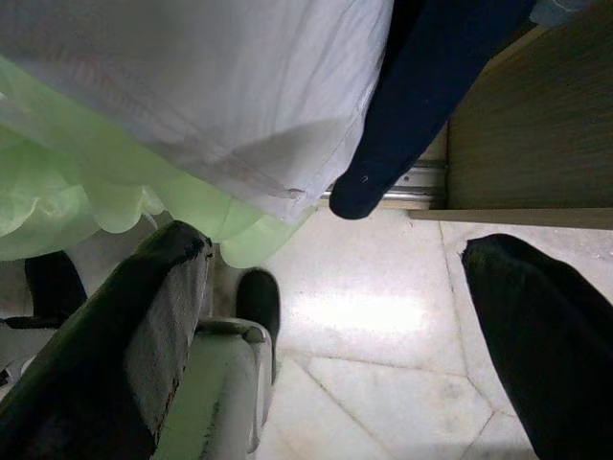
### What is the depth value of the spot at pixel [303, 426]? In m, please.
Around 0.643 m.

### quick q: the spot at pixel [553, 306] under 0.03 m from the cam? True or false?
false

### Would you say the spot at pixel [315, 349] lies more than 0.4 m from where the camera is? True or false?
true

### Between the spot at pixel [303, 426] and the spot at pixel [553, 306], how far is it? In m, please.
Around 0.658 m, point to point.

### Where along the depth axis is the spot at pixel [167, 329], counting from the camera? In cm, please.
The depth is 7.3 cm.

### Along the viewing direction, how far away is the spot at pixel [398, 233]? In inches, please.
Depth: 25.6 in.

